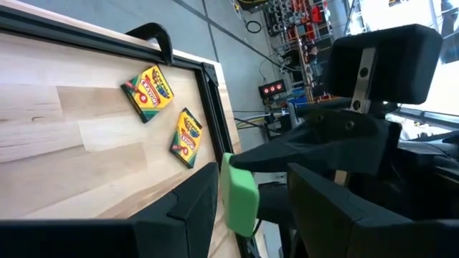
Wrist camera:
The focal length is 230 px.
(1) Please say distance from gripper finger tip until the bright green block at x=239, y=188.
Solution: 1.8 centimeters.
